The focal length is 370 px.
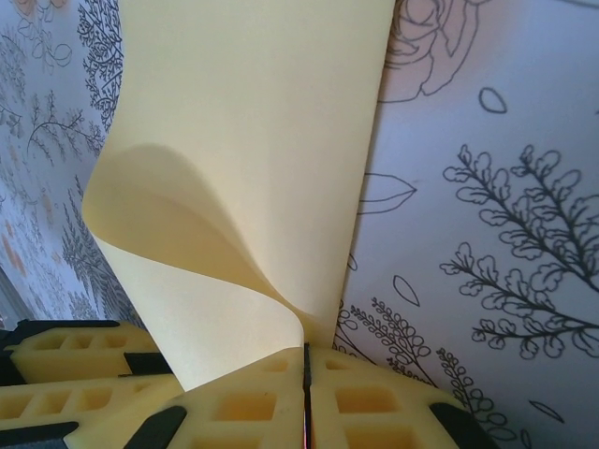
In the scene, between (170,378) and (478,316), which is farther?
(170,378)

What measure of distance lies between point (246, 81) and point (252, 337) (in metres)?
0.066

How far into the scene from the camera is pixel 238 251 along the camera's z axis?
0.095 meters

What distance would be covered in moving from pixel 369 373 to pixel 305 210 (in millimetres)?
36

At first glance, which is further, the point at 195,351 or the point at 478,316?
the point at 195,351

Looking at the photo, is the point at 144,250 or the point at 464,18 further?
the point at 144,250

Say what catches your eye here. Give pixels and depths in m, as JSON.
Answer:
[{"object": "worktop", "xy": [487, 187], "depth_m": 0.057}]

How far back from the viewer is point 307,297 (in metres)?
0.087

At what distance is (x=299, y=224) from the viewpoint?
81 mm

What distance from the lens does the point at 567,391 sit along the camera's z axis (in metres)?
0.057

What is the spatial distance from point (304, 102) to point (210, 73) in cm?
2.8

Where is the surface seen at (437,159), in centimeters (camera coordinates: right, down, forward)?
(2.2, -1.1, 6.1)

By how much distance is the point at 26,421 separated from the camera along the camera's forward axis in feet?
0.354

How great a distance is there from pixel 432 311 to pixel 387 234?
17mm

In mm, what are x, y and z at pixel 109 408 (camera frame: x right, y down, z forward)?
(-63, 60, 117)

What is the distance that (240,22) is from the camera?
0.249ft

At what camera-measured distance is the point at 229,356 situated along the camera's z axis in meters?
0.108

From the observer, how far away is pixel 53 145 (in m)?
0.191
